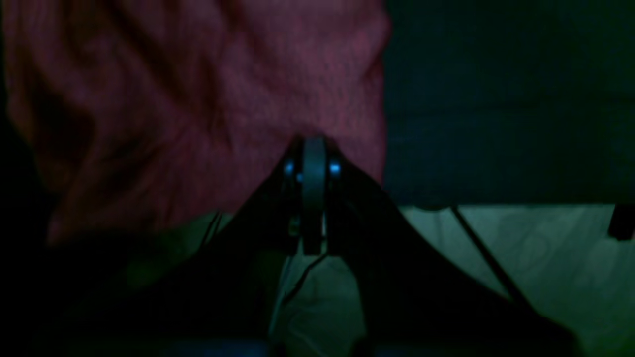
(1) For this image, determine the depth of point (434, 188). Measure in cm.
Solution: Around 16.0 cm
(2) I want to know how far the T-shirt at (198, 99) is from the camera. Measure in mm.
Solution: Around 144 mm
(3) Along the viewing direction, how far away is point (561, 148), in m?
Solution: Around 0.145 m
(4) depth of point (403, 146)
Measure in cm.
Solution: Around 15.3 cm
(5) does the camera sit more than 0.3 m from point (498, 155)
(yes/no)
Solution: No
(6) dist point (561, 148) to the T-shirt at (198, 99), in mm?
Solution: Around 196 mm
